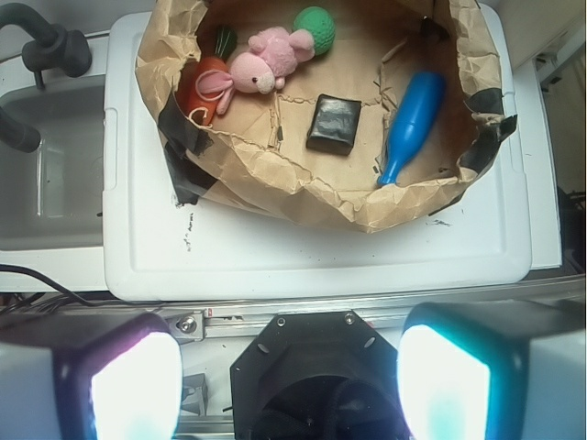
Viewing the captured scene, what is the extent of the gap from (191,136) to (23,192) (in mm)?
247

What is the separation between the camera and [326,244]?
280 mm

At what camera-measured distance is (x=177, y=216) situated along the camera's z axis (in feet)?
0.937

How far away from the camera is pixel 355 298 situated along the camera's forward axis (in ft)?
0.909

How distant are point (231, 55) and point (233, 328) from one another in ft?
0.858

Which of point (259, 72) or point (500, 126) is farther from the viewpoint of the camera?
point (259, 72)

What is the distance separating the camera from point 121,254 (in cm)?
28.4

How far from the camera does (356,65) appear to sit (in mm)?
291

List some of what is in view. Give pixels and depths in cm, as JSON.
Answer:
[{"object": "black box", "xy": [334, 122], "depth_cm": 26.8}, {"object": "orange carrot toy", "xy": [212, 67], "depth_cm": 26.7}]

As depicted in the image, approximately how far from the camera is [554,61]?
0.899 feet

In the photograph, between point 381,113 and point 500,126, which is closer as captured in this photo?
point 500,126

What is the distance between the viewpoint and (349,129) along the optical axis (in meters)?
0.267

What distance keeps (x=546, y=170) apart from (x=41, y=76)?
542 mm

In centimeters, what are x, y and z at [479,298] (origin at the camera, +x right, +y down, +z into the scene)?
(18.9, 7.0, 27.5)

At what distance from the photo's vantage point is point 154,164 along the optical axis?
289 mm

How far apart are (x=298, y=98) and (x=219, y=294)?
20.1cm

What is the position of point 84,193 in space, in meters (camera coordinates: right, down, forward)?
(-0.197, -0.031, 0.298)

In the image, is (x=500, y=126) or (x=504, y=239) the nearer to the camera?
(x=500, y=126)
